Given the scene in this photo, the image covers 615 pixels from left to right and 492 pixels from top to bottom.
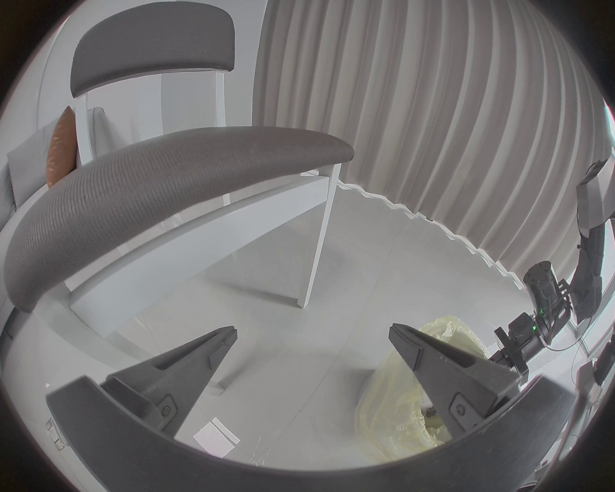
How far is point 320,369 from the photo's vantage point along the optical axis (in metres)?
0.37

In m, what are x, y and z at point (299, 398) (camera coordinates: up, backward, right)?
(-0.358, -0.308, -0.019)

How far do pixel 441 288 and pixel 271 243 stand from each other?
0.81m

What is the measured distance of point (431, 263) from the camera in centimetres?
75.5

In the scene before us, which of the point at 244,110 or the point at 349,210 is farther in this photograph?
the point at 244,110

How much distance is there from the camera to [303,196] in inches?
8.19

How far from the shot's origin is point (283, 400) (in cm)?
30.2

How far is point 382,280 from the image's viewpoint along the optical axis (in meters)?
0.63

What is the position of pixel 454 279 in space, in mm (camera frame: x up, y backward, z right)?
(-169, -685, 775)

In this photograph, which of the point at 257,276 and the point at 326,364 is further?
the point at 257,276

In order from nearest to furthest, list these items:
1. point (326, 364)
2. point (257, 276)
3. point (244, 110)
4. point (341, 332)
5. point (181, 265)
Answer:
point (181, 265)
point (326, 364)
point (341, 332)
point (257, 276)
point (244, 110)

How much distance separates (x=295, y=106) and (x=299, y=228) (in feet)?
4.09

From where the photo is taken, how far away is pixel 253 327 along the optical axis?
42.9 cm

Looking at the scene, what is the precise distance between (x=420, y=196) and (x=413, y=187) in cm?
9.3

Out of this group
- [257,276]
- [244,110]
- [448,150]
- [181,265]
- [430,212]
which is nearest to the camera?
[181,265]

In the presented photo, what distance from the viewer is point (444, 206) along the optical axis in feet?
3.37

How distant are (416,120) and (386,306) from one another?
1193 mm

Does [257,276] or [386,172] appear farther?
[386,172]

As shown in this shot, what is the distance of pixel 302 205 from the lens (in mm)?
217

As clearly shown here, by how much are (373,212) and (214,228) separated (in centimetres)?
111.6

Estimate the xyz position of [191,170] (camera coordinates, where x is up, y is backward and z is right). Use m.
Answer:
(0.043, -0.076, -0.065)

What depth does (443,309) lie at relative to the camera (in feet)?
1.78

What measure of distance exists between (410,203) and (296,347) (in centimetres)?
126.9
